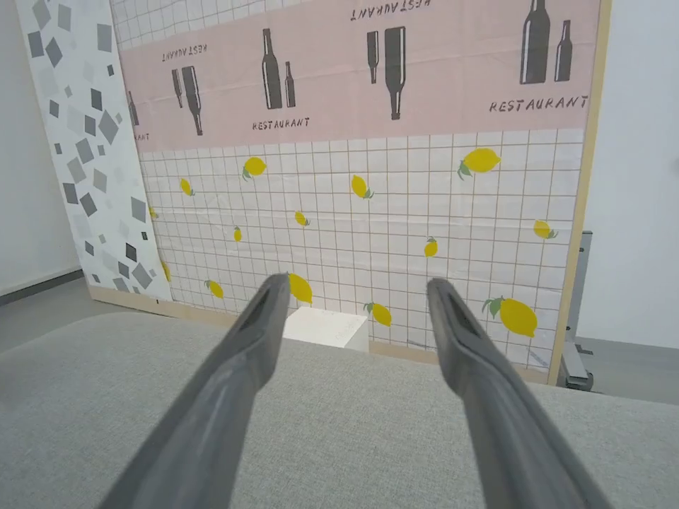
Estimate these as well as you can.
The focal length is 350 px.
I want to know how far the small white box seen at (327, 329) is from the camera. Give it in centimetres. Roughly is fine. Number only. 91
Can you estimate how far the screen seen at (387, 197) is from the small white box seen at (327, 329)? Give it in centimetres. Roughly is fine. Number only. 37
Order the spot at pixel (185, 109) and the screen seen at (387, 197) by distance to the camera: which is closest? screen seen at (387, 197)
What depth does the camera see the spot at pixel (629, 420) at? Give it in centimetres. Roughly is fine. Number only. 29
